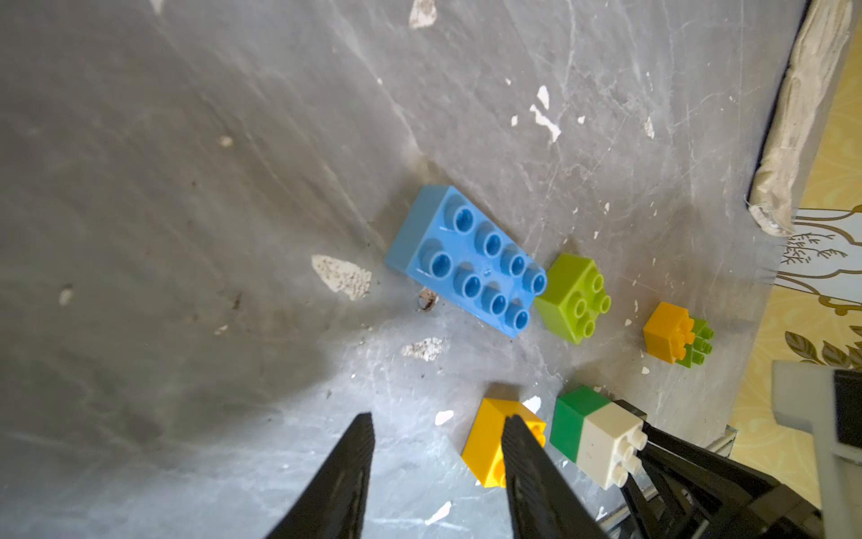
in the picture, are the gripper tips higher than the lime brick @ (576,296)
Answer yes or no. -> no
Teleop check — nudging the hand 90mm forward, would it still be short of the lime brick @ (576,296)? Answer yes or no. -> no
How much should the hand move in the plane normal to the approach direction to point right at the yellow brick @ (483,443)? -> right 25mm and down 52mm
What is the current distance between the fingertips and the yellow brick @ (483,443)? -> 66mm
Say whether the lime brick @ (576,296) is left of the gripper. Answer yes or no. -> no
